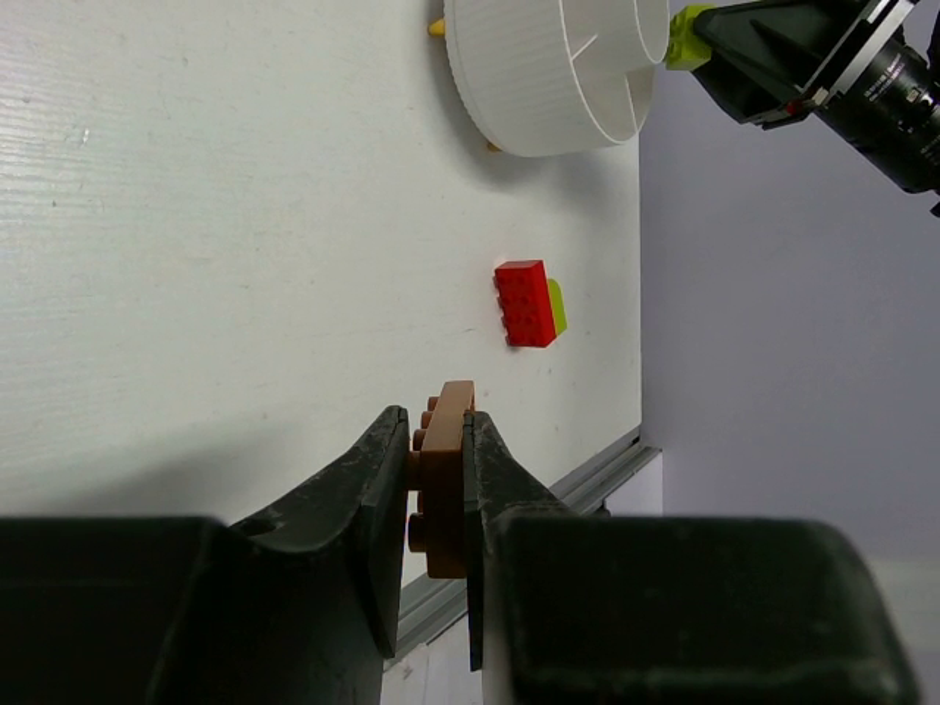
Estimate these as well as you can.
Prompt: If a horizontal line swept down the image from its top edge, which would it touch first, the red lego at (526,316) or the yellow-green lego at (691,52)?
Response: the yellow-green lego

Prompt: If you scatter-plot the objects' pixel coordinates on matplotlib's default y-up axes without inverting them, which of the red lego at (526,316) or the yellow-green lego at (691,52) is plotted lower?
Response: the yellow-green lego

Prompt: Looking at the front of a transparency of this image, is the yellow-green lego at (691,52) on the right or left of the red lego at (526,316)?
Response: right

